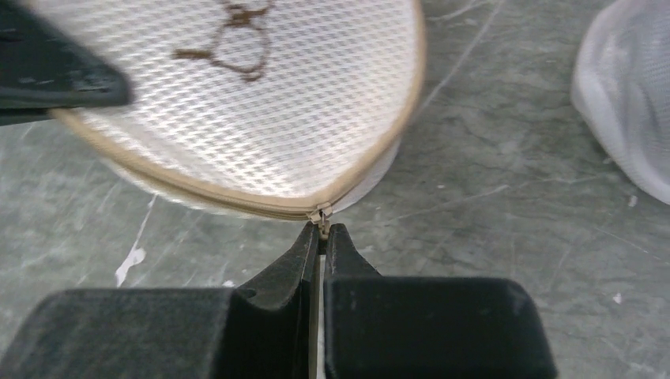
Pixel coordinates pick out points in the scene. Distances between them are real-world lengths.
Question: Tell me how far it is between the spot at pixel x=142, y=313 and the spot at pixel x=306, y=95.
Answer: roughly 4.8 inches

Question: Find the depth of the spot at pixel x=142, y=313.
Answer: roughly 1.3 inches

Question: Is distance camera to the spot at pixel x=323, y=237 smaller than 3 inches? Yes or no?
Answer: no

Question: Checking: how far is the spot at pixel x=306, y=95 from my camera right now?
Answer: roughly 5.6 inches

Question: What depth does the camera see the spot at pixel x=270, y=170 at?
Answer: roughly 5.3 inches

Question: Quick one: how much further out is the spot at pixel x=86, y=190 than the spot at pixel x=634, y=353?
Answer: roughly 2.5 inches

